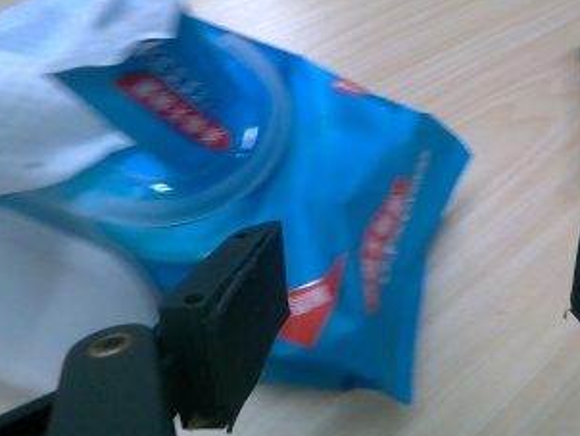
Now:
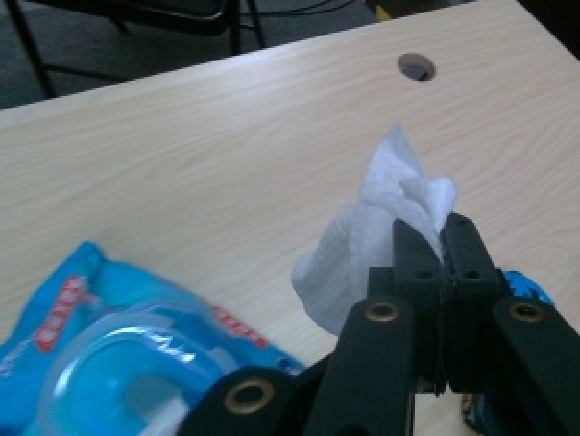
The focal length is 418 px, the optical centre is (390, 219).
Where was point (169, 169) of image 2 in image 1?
out of view
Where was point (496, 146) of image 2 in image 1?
out of view
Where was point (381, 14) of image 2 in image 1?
out of view
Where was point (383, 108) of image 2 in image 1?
out of view
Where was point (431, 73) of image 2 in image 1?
out of view
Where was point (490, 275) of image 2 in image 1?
on the gripper
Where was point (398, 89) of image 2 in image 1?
out of view
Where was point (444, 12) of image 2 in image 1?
out of view
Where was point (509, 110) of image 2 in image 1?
out of view
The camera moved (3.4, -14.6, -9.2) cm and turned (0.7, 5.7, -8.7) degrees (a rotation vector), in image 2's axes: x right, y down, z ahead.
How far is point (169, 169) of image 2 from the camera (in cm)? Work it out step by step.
Match in image 1: out of view, so can't triangulate
Depth ≈ 36.4 cm
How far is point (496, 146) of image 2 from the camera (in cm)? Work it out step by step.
Match in image 1: out of view, so can't triangulate
Depth ≈ 47.4 cm
